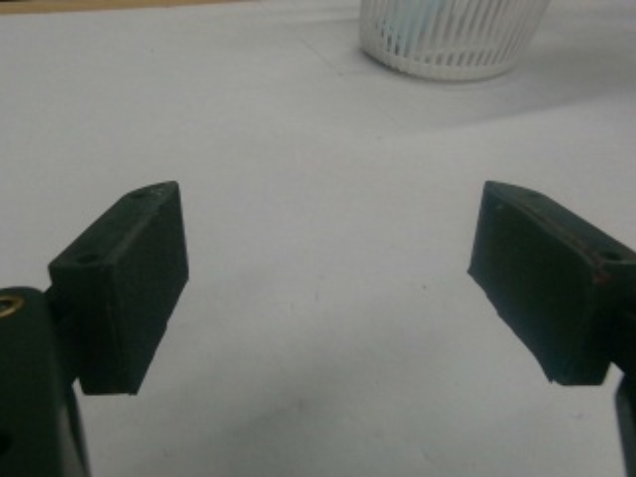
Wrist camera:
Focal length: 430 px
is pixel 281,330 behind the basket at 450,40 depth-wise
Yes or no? No
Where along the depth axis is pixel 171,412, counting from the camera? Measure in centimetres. 12.3
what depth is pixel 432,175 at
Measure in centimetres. 21.7
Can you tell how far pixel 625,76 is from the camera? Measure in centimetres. 33.5
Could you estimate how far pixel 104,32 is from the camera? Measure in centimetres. 29.6
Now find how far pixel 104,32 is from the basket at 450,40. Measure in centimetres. 23.4
